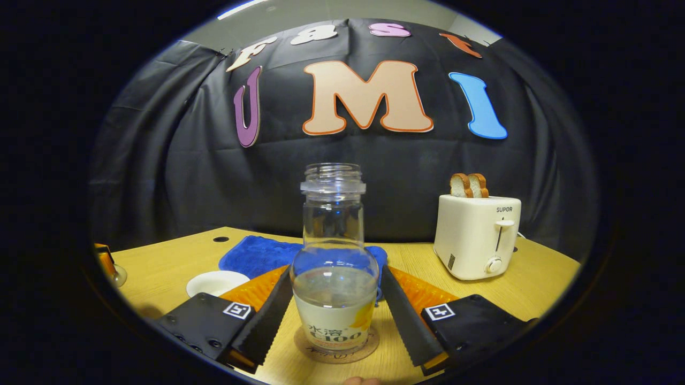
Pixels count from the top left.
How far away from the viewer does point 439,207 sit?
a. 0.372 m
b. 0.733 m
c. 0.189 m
a
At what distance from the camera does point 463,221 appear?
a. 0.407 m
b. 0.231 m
b
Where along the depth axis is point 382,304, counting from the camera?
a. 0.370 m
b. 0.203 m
b
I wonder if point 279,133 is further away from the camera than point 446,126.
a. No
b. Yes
b
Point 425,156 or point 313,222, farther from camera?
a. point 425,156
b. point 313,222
a
